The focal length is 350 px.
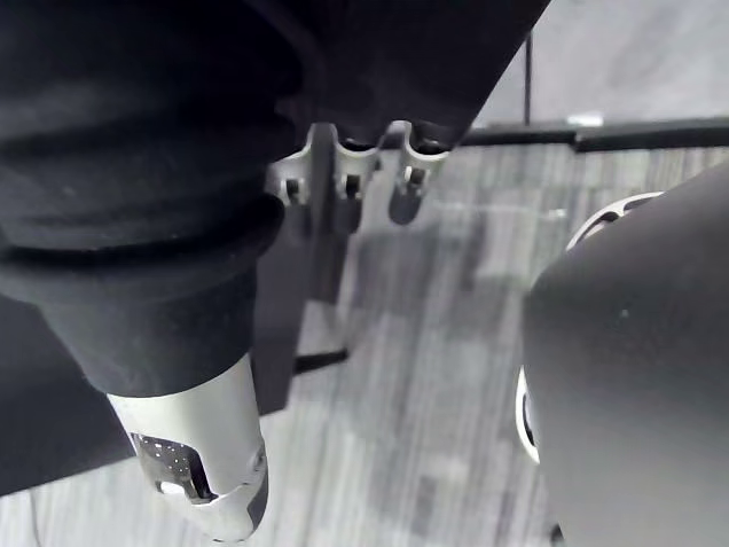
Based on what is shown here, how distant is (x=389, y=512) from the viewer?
62.2cm

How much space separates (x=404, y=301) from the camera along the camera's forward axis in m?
0.672

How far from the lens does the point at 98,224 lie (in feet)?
0.165

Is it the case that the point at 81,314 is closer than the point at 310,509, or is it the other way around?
the point at 81,314

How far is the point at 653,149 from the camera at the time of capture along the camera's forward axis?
1.526 feet

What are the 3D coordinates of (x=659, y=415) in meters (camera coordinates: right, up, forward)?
(0.079, -0.038, 0.092)

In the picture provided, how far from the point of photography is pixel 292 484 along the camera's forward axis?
0.712m

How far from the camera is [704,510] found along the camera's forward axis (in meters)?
0.078

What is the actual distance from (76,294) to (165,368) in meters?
0.027

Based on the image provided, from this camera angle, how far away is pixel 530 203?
0.604 m

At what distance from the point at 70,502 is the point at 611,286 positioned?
1.494 meters

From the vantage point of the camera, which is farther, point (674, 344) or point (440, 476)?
point (440, 476)

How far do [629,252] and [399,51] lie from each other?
0.343 feet

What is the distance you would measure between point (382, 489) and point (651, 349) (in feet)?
2.162

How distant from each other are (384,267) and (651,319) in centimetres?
59.9

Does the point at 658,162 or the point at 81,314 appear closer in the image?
the point at 81,314

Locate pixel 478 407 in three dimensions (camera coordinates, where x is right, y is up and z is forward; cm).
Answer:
(19.4, -22.8, 58.7)

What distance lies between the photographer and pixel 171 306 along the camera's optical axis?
2.54 inches

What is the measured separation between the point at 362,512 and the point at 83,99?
76.5 cm

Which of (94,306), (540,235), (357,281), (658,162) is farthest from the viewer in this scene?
(357,281)

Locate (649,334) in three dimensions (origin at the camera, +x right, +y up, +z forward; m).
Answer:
(0.082, -0.017, 0.100)

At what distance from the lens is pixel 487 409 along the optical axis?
22.85 inches

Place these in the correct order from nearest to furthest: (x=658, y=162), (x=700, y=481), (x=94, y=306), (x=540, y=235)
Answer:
(x=94, y=306)
(x=700, y=481)
(x=658, y=162)
(x=540, y=235)
